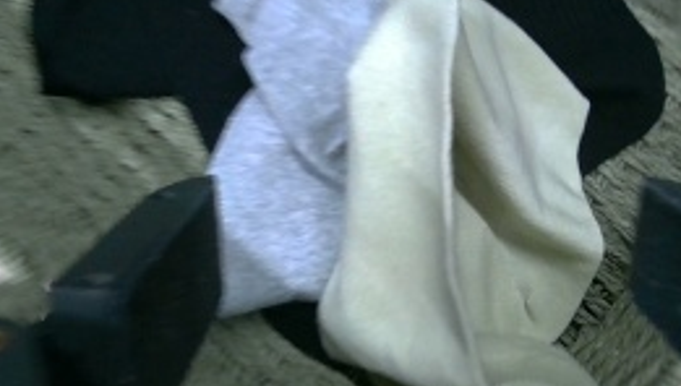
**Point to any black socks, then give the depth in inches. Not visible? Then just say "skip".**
(123, 11), 9 inches

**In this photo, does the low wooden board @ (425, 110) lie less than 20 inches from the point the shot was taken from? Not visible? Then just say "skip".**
skip

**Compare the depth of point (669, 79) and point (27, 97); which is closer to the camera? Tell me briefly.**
Point (669, 79), by the look of it.

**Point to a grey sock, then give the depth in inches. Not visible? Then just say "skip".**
(290, 84), 8 inches

